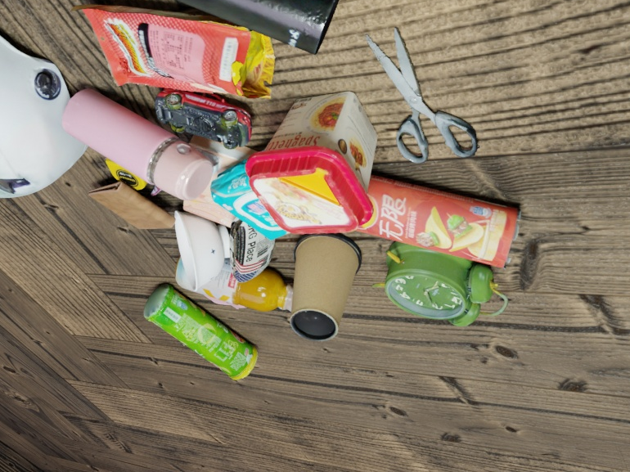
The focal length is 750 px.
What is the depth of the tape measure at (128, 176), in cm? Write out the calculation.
Endpoints: (104, 160), (147, 186)
Physical span ~ 6.9 cm
Span in pixels = sqrt((147 - 104)**2 + (186 - 160)**2) = 50 px
Distance = focal length * physical span / span in pixels = 750 * 6.9 / 50 = 103.5 cm
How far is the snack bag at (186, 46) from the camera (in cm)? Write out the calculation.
Endpoints: (98, 42), (274, 59)
Physical span ~ 18.8 cm
Span in pixels = sqrt((274 - 98)**2 + (59 - 42)**2) = 177 px
Distance = focal length * physical span / span in pixels = 750 * 18.8 / 177 = 79.7 cm
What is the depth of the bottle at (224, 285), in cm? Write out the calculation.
Endpoints: (176, 280), (292, 293)
Physical span ~ 17.7 cm
Span in pixels = sqrt((292 - 176)**2 + (293 - 280)**2) = 117 px
Distance = focal length * physical span / span in pixels = 750 * 17.7 / 117 = 113.5 cm
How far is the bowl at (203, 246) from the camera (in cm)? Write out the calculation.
Endpoints: (196, 215), (199, 292)
Physical span ~ 11.0 cm
Span in pixels = sqrt((199 - 196)**2 + (292 - 215)**2) = 77 px
Distance = focal length * physical span / span in pixels = 750 * 11.0 / 77 = 107.1 cm
